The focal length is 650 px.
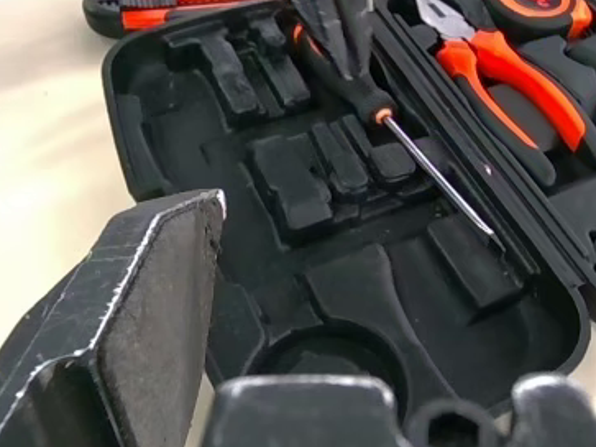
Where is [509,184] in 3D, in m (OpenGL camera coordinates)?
(0.093, 0.017, -0.278)

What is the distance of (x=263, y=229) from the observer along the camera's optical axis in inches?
11.47

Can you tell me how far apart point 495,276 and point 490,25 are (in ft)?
0.53

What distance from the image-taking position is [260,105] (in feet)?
1.07

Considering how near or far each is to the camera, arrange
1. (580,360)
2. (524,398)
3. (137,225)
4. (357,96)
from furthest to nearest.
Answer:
(357,96) > (580,360) > (137,225) > (524,398)

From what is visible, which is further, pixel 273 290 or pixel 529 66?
pixel 529 66

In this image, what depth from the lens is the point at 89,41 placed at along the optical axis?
15.02 inches

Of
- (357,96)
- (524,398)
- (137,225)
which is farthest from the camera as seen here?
(357,96)

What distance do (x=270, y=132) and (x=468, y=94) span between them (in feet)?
0.33

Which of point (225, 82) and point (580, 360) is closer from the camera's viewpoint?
point (580, 360)

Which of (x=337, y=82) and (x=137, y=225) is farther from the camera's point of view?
(x=337, y=82)

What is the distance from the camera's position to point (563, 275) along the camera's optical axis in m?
0.25

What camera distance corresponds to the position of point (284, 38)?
13.87 inches

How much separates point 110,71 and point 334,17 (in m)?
0.11

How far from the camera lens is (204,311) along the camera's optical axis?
0.09 m

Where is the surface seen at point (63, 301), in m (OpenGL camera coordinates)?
(-0.022, -0.007, -0.067)

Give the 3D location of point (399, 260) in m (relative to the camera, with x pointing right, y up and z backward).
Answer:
(0.043, -0.015, -0.268)

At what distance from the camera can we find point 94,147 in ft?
1.10

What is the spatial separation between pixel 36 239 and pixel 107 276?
252 mm

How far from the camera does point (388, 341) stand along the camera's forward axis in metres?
0.24

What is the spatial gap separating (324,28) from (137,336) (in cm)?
24.9

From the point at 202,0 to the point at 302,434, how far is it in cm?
37.0

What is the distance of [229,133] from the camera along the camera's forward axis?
0.33 m
